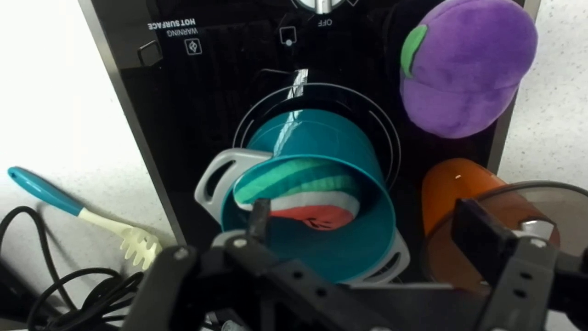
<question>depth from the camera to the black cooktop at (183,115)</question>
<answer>about 27.2 cm</answer>
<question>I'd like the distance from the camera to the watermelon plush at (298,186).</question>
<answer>about 19.4 cm</answer>
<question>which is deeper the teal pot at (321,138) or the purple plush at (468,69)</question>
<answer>the teal pot</answer>
